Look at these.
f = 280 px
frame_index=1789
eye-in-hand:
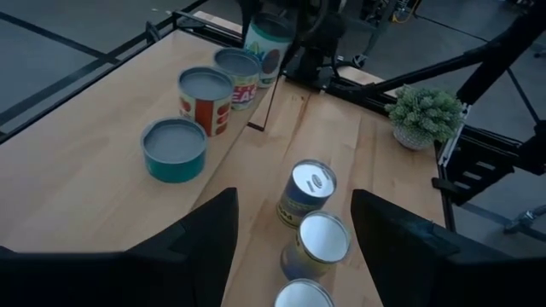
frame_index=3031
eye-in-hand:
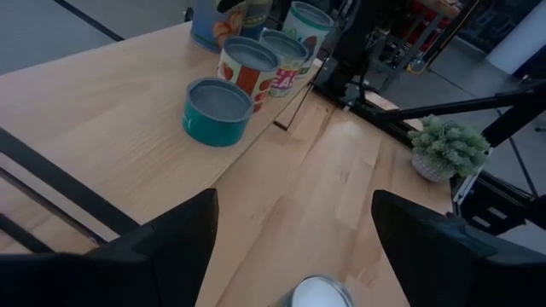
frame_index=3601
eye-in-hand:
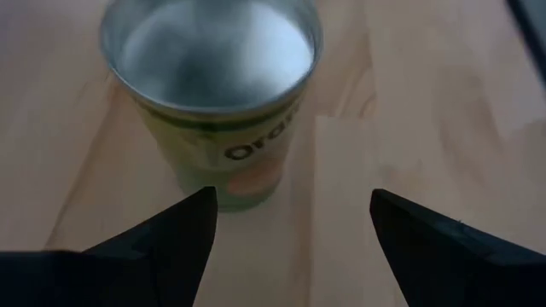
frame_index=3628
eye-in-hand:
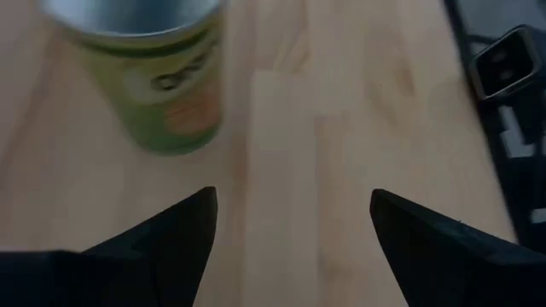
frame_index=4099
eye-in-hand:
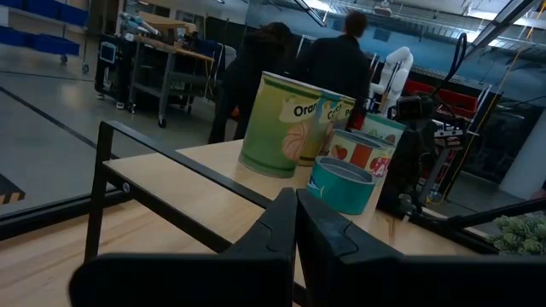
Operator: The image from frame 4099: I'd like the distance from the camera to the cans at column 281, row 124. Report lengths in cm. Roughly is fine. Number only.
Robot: 28
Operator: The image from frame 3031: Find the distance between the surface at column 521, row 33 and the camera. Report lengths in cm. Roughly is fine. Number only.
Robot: 456
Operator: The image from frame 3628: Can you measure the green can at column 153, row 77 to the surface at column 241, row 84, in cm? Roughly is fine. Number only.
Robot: 10
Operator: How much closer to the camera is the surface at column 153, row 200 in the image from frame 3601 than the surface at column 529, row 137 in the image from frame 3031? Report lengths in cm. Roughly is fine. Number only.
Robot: 378
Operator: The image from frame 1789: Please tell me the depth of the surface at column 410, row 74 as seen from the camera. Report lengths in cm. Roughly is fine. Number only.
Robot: 63
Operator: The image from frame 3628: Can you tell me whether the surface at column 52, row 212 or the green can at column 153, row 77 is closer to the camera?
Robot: green can at column 153, row 77
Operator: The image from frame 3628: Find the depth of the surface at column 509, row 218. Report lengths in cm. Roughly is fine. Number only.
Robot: 21
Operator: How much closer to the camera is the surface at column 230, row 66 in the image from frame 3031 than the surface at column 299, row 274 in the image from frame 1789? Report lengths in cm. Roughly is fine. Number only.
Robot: 9
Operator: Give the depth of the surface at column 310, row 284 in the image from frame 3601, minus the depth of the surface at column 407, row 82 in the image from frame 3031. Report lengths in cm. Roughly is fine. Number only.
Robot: -340
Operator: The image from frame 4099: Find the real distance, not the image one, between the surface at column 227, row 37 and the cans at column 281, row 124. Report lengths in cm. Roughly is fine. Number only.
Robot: 484
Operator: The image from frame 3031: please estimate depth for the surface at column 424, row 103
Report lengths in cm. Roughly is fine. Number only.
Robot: 327
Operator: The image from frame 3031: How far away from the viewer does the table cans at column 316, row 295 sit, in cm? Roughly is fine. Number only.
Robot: 26
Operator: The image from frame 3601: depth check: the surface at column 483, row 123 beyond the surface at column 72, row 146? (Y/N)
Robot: Y
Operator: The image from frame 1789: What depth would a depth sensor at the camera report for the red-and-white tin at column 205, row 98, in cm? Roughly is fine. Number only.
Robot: 30
